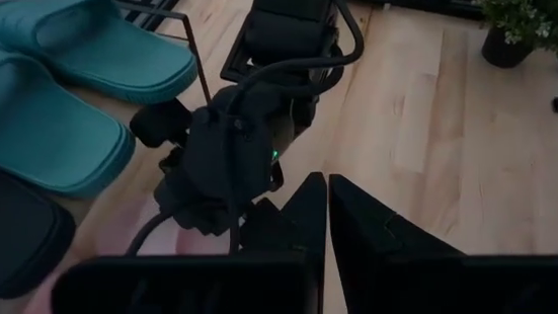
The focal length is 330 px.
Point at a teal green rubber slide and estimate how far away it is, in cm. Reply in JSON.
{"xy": [44, 136], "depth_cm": 28.6}
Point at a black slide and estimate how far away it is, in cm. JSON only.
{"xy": [23, 227], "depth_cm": 24.2}
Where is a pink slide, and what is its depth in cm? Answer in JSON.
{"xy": [171, 241], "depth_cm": 39.8}
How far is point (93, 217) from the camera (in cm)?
43.2
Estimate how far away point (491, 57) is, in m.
0.564
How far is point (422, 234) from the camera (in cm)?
6.7
